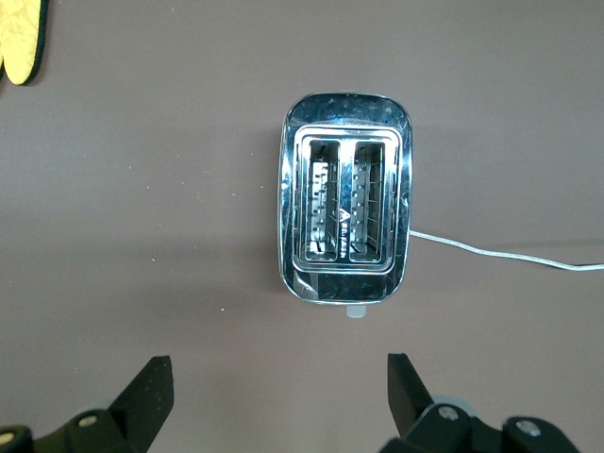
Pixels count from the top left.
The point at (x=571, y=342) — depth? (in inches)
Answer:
24.7 inches, roughly.
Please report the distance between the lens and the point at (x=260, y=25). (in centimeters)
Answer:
About 57.3 centimeters.
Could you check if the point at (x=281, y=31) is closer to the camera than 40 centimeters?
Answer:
no
